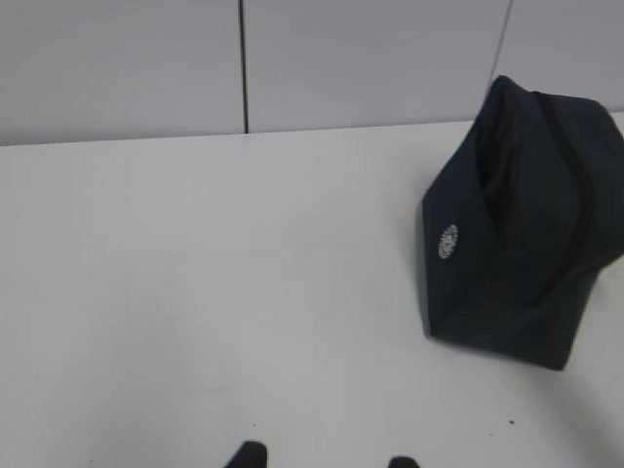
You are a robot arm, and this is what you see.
Prompt: How far does the camera sit from the point at (490, 445)? Answer in inches.
Response: 14.4 inches

Prompt: Please verify whether the lens is less than 40 inches from the point at (121, 362).
Response: yep

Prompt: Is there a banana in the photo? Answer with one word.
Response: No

Prompt: From the camera's point of view, is the lunch bag located at (522, 235) more than 19 inches away?
Response: nope

Prompt: How much distance lies between the lunch bag located at (522, 235) and the point at (594, 393), point to point? Answer in inches.
Response: 6.4 inches

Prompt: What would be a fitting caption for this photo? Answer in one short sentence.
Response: A dark fabric bag sits on a white surface.

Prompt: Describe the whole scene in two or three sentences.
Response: A dark fabric bag with a round, pale logo rests on the right side of a white surface. Behind it are white panels with a dark vertical gap between them. Two dark tips, likely the gripper's, poke in at the bottom edge, and most of the surface is empty.

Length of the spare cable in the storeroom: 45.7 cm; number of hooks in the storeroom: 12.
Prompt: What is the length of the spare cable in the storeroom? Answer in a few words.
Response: 45.7 cm

